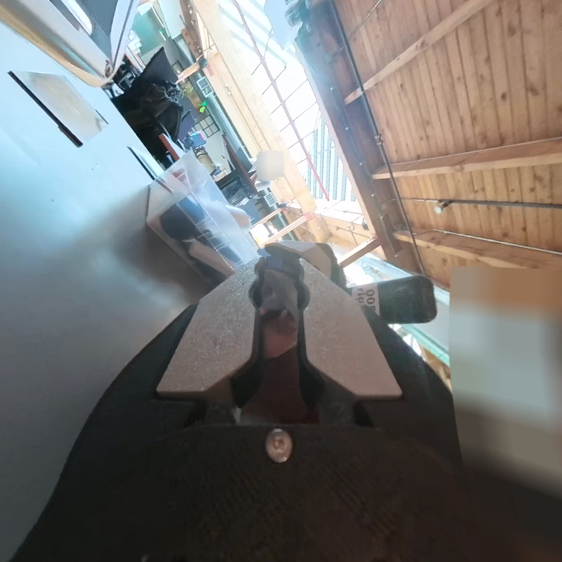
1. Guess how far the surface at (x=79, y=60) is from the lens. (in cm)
Approximately 14.7 centimeters
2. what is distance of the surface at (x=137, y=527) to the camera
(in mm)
Approximately 40 millimeters
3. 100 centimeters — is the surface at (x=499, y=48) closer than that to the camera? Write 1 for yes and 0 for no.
0
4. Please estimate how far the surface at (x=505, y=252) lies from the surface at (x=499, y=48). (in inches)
Approximately 82.0 inches
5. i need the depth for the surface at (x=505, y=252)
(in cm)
Approximately 292.8 centimeters
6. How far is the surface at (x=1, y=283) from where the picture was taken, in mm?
Approximately 116 millimeters
